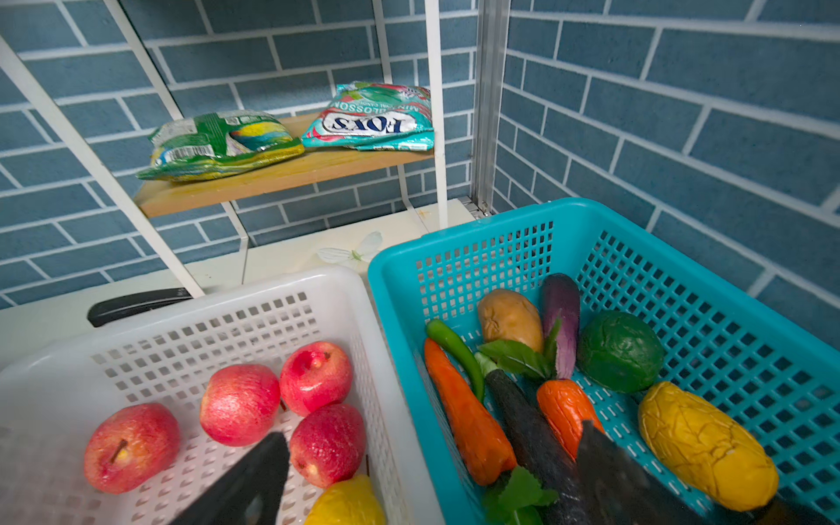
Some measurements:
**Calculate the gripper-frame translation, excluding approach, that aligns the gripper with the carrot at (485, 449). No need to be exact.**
4 cm to the right and 12 cm down, roughly.

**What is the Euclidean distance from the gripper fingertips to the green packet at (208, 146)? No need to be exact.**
About 31 cm from the green packet at (208, 146).

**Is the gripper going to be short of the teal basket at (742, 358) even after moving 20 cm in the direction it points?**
no

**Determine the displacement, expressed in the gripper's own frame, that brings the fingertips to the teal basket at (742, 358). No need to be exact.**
The hand-frame displacement from the fingertips to the teal basket at (742, 358) is 24 cm to the right, 6 cm down and 11 cm forward.

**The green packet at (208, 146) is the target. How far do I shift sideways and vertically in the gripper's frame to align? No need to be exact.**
The in-plane displacement from the gripper axis to the green packet at (208, 146) amounts to 20 cm to the left and 6 cm up.

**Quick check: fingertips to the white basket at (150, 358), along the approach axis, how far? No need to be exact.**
Estimated 13 cm.

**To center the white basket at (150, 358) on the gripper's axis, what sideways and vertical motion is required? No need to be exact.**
To center the white basket at (150, 358) on the tool axis, the gripper moves 23 cm to the left and 8 cm down.

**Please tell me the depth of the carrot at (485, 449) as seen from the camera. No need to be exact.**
Maybe 22 cm.

